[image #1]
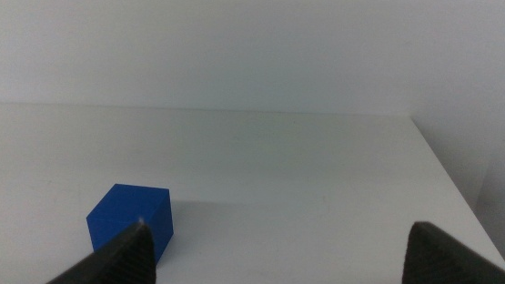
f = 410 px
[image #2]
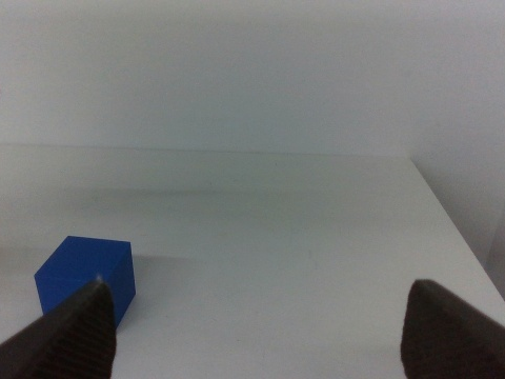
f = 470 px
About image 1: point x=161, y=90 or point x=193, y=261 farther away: Point x=161, y=90.
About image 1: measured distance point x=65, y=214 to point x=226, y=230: 0.161 m.
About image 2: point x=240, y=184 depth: 0.570 m.
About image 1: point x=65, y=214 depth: 0.410 m.
